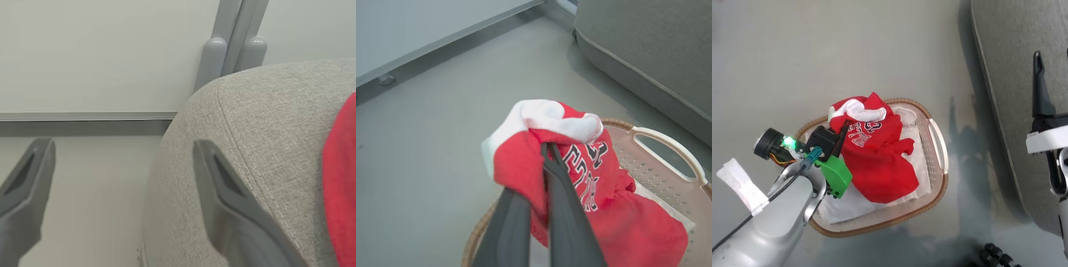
Operator: Estimate, in the real 3D scene, the distance from the seat seen at (266, 135) to the spot at (330, 238). Report lengths in cm. Leave out the unit.
Robot: 7.9
Operator: What's farther from the viewpoint: the seat seen at (266, 135) or the spot at (101, 45)?
Robot: spot at (101, 45)
Operator: camera to the spot at (76, 138) distance pls
Report lengths in cm. Leave out the unit.
Robot: 63.9
Operator: depth of the spot at (117, 54)
Report lengths in cm. Leave out the unit.
Robot: 53.3
